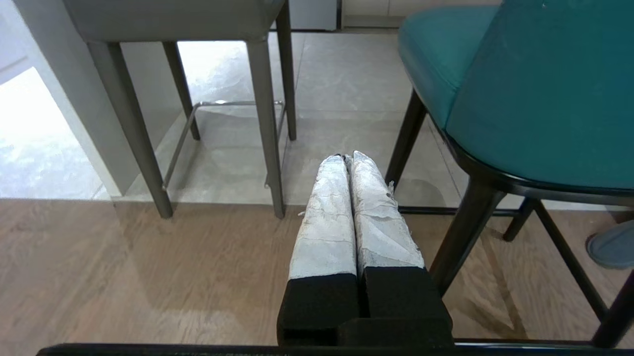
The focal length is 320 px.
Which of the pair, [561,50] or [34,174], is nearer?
[561,50]

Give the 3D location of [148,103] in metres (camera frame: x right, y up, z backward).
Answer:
(-0.658, 0.308, -1.227)

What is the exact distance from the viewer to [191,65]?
75.41 inches

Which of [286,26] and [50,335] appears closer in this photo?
[50,335]

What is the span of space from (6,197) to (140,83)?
0.587m

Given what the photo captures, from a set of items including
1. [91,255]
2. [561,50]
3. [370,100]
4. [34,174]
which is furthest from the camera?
[370,100]

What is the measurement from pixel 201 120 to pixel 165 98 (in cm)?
17.3

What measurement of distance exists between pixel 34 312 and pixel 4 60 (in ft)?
5.442

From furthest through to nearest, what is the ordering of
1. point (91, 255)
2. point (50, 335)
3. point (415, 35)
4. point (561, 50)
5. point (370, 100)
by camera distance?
point (370, 100), point (91, 255), point (50, 335), point (415, 35), point (561, 50)

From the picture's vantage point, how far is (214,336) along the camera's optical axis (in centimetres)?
75.6

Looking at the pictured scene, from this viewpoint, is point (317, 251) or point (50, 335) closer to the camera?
point (317, 251)

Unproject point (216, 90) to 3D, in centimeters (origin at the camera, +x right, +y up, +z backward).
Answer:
(-53.7, 48.5, -168.0)

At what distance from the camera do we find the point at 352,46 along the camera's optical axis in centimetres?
214.6

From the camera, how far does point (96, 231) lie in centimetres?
97.3

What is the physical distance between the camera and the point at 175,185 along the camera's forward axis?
1.130 meters

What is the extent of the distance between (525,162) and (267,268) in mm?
728

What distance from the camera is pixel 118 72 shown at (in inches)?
27.89

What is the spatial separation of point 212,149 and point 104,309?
677mm

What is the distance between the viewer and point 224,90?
1681 mm

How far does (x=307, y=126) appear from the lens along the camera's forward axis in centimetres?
141.9

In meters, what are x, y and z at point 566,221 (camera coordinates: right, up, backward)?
(0.784, -0.121, -1.007)

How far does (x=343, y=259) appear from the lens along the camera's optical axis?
8.7 centimetres

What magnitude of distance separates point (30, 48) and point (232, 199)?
635 mm
